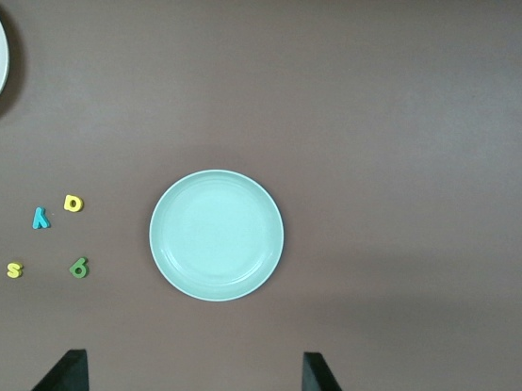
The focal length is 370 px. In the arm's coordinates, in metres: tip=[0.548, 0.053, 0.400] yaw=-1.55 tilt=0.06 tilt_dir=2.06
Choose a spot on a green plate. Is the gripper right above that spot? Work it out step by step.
Green plate: at (217, 236)
Going straight down, the gripper lands at: (227, 229)
Gap right in the image ≈ -0.015 m
Gap up in the image ≈ -0.010 m
Image right, in the arm's axes = (cos(yaw), sin(yaw)) = (cos(-1.55), sin(-1.55)) = (0.021, -1.000)
Image up, in the arm's axes = (-sin(yaw), cos(yaw)) = (1.000, 0.021)
Move = gap right × image right + gap up × image up = -0.015 × (0.021, -1.000) + (-0.010) × (1.000, 0.021) = (-0.010, 0.015) m
New position = tip + move = (0.548, 0.053) + (-0.010, 0.015) = (0.538, 0.068) m
Distance to move = √((-0.010)² + 0.015²) = 0.018 m
Lined up (within 0.02 m)? 0.018 < 0.02, so yes
